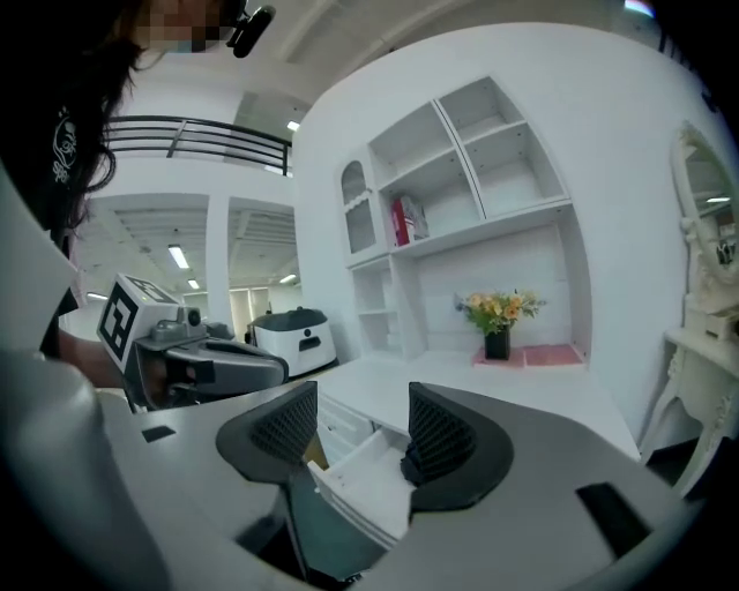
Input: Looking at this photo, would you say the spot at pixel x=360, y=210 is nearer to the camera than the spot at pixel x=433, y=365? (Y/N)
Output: N
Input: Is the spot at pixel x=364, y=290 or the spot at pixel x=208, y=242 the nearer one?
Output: spot at pixel x=364, y=290
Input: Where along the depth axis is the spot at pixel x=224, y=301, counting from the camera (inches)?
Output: 49.9
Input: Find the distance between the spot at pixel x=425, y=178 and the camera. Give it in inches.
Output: 27.3
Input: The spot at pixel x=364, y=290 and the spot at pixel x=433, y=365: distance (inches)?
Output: 21.1
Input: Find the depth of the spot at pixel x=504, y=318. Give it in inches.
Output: 19.2
